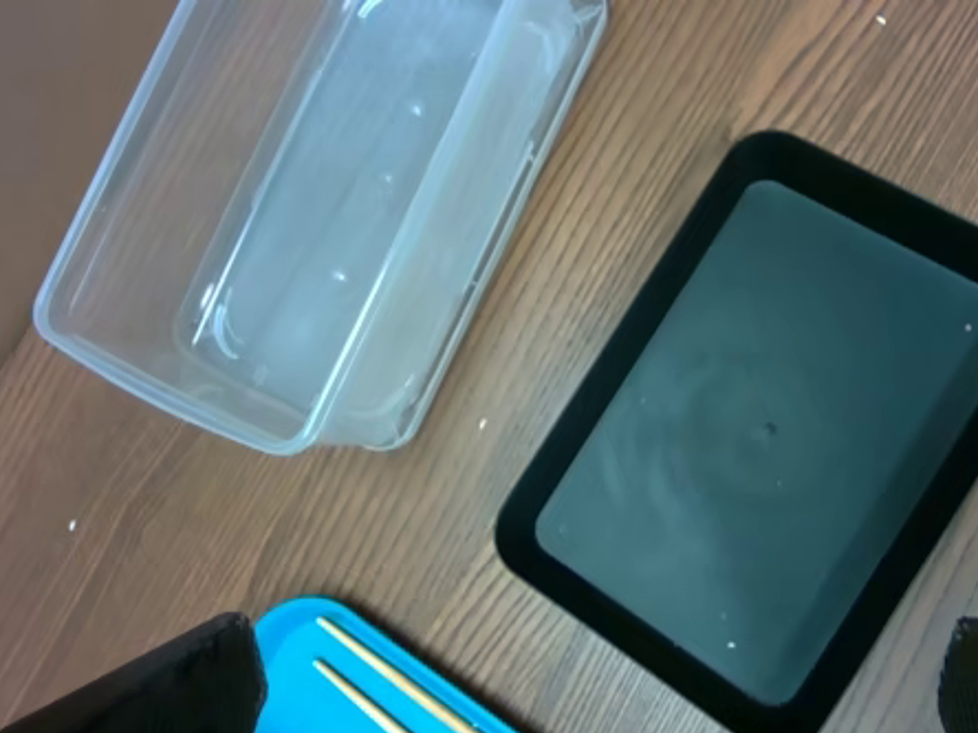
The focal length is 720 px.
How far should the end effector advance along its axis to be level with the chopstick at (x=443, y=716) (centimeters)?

Roughly 21.4 cm.

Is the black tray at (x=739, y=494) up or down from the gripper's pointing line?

Go down.

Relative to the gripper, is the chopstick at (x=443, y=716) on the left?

Yes.

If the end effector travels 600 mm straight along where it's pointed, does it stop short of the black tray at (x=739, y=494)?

No.

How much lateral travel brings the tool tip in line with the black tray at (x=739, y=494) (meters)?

0.075 m right, roughly.

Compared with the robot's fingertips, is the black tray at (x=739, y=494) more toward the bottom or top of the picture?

The black tray at (x=739, y=494) is closer to the top edge than the robot's fingertips.

